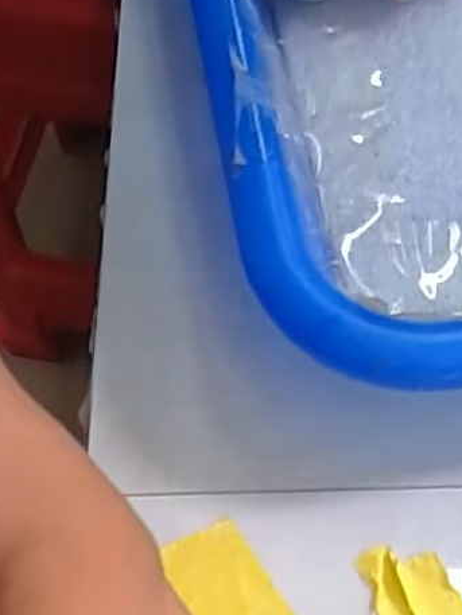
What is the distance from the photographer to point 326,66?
17.1cm

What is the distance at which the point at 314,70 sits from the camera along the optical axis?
170 mm

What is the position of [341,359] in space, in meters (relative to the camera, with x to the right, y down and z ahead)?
(0.018, 0.009, 0.120)

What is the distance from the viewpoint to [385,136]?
16.2 cm

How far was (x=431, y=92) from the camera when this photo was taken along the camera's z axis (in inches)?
6.59

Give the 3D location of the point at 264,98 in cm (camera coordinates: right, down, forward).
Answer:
(0.6, -3.6, 14.0)

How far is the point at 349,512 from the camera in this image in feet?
0.434

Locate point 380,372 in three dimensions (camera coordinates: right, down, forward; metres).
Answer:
(0.024, 0.010, 0.117)

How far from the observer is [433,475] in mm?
134

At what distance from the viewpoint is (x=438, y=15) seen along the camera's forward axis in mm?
174

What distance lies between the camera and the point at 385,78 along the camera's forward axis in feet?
0.551

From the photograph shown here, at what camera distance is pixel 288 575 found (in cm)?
12.8
